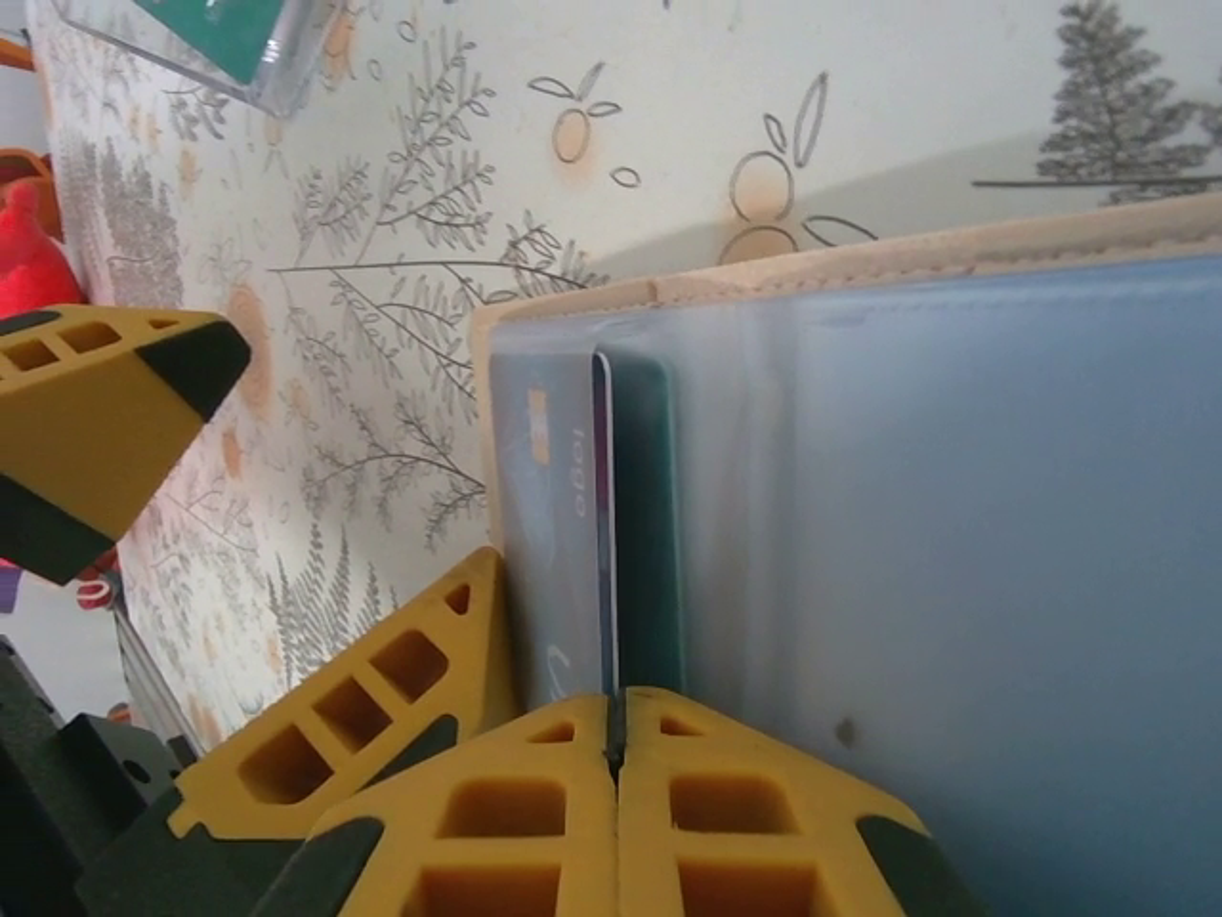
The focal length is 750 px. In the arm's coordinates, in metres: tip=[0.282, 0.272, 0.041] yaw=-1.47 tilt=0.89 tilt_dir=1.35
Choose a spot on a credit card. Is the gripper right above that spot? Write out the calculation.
Credit card: at (606, 518)
Spot straight below the gripper: (695, 693)
Offset right in the image ≈ -0.014 m
Offset up in the image ≈ 0.023 m
Image right, in the arm's axes = (cos(yaw), sin(yaw)) = (cos(-1.47), sin(-1.47)) = (0.101, -0.995)
Image up, in the arm's axes = (-sin(yaw), cos(yaw)) = (0.995, 0.101)
Move = offset right * image right + offset up * image up = -0.014 * (0.101, -0.995) + 0.023 * (0.995, 0.101) = (0.021, 0.016) m
Goal = tip + move = (0.282, 0.272) + (0.021, 0.016) = (0.303, 0.288) m
Distance to move = sqrt(0.021^2 + 0.016^2) = 0.026 m
Lined up (within 0.02 m)? 0.026 >= 0.02, so no
